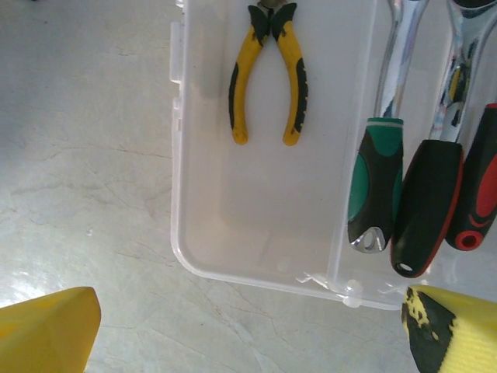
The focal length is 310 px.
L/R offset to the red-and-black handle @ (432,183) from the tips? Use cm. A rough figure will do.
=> 8 cm right
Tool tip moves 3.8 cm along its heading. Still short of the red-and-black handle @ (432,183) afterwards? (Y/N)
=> Y
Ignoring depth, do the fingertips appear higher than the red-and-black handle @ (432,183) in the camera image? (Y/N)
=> N
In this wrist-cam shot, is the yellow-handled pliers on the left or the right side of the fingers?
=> Right
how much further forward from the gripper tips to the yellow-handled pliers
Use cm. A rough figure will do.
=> 17 cm
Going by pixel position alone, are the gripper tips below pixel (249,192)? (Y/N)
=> Y
